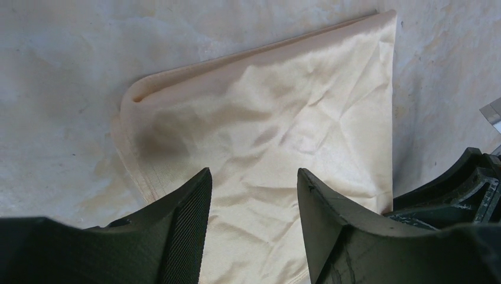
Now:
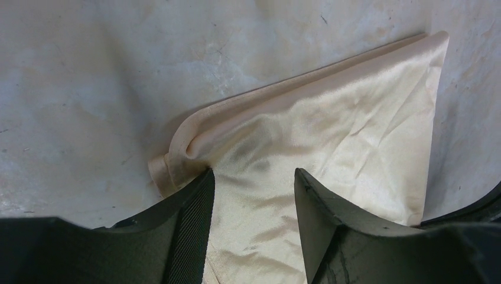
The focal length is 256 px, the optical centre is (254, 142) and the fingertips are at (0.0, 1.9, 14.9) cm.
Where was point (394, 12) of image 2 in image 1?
out of view
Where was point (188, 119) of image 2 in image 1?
[142, 80]
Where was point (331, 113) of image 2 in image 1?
[286, 80]
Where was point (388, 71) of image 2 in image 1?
[340, 43]
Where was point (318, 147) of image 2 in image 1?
[276, 113]
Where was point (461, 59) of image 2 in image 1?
[421, 32]
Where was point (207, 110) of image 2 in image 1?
[161, 75]
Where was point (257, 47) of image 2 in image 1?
[207, 6]
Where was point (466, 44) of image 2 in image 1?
[426, 17]
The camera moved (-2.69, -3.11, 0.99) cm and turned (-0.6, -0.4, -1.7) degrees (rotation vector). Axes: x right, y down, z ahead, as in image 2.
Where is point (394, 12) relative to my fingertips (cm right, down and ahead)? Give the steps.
Same point in image 1: out of view, so can't triangulate
Depth by eye ≈ 19.1 cm
Right of the camera ≈ 10.6 cm
Down from the camera ≈ -9.8 cm
From the fingertips = (right, down, depth) − fingertips = (10.6, -9.8, 19.1) − (0.0, 1.9, 14.9) = (10.6, -11.7, 4.2) cm
Would closing now pinch that exact spot? no
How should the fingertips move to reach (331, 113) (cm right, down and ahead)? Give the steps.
Same point in image 1: (286, 80)
Lens distortion: small
Without the rotation = (286, 80) rotated by (0.6, 0.4, 1.7) degrees = (290, 78)
Shift in x = 290 − 331 = -41 px
Pixels from centre = 290 − 254 = 36 px
Depth = (focal length × move right − pixels from centre × move ahead) / shift = (256 × (-2.69) − 36 × 0.99) / (-41) = (-688.64 − 35.64) / (-41) = -724.28 / (-41) = 17.7 cm
Right of the camera = (x − centre x) × depth / focal length = (331 − 254) × 17.7 / 256 = 5.3 cm
Down from the camera = (y − centre y) × depth / focal length = (113 − 142) × 17.7 / 256 = -2.0 cm
From the fingertips = (right, down, depth) − fingertips = (5.3, -2.0, 17.7) − (0.0, 1.9, 14.9) = (5.3, -3.9, 2.8) cm
Would closing now pinch that exact spot? no
